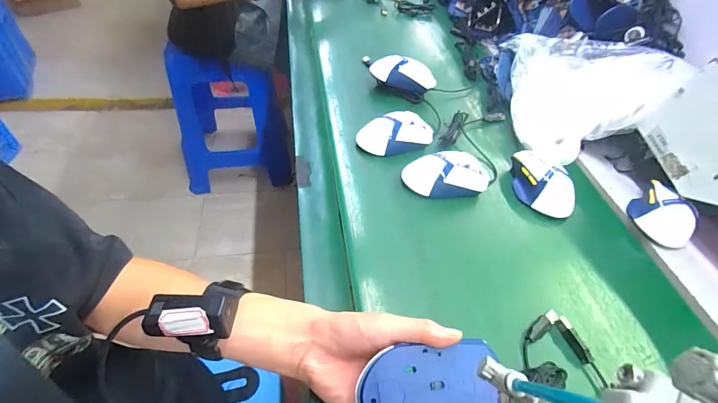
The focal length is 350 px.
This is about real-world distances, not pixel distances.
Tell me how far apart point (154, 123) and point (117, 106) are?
1.263 ft

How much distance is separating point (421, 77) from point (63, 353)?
24.96 inches

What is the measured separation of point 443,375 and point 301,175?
326 mm

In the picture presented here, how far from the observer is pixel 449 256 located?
0.47 meters

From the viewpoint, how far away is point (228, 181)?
1571 millimetres

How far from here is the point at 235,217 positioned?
4.907 feet

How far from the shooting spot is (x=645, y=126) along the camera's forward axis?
0.54m

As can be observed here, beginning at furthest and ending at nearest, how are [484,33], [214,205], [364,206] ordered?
1. [214,205]
2. [484,33]
3. [364,206]

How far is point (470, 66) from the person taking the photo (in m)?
0.76

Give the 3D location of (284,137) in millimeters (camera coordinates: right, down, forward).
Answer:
(-418, -358, 1961)

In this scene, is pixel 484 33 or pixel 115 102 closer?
pixel 484 33

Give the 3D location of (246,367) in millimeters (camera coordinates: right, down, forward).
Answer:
(-155, 229, 481)

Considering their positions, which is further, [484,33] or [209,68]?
[209,68]

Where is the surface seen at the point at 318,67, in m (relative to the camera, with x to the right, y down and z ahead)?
(-0.085, -0.282, 0.733)

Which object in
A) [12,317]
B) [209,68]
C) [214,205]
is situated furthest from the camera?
[214,205]

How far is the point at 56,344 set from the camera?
28.5cm

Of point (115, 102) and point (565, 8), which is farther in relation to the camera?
point (115, 102)

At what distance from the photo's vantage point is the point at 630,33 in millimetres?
692

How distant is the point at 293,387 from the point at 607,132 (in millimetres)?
642

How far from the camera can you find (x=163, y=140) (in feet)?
6.01

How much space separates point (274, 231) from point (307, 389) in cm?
116.0

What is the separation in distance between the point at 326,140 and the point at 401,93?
0.21 meters

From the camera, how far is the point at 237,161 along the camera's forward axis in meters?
1.52
